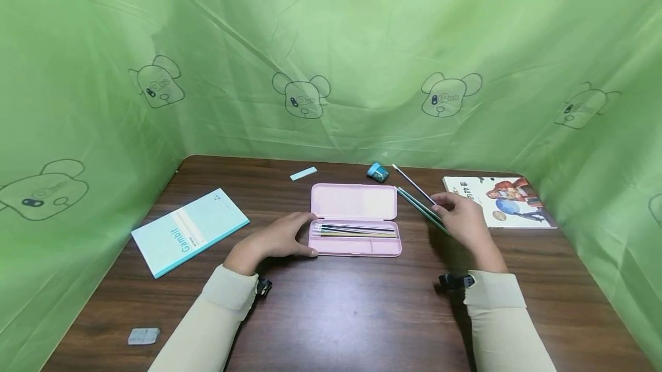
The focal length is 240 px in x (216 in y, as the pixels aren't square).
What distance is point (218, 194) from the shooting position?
1.985 ft

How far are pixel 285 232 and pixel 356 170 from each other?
1.078 ft

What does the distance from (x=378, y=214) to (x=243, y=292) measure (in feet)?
1.094

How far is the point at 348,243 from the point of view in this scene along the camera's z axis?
0.527 m

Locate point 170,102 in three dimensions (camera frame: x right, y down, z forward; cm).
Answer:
(-37.9, -21.5, 56.1)

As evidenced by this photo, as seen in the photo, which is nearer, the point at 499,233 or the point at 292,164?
the point at 499,233

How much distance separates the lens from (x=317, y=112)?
0.551 m

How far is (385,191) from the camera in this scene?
56.8cm

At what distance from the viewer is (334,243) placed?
1.719 ft

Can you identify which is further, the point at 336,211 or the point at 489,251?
the point at 336,211

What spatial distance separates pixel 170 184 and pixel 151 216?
103 millimetres

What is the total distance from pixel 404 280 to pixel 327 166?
38.4 centimetres

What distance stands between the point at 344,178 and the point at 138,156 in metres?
0.458

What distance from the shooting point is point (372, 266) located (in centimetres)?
49.9

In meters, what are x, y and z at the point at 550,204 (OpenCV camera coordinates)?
(0.558, 0.056, 0.617)

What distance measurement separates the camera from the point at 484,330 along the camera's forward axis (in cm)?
37.7

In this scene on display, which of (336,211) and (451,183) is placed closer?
(336,211)

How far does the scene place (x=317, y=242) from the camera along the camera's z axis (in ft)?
1.715

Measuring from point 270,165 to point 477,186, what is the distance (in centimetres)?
57.8

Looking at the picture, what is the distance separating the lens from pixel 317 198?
1.851 feet

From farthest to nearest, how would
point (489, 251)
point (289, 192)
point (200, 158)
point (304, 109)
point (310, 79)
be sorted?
point (200, 158), point (289, 192), point (304, 109), point (310, 79), point (489, 251)

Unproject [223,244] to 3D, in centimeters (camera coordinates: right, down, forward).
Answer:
(-23.9, 14.4, 52.7)

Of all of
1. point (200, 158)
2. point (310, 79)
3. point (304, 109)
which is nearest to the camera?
point (310, 79)
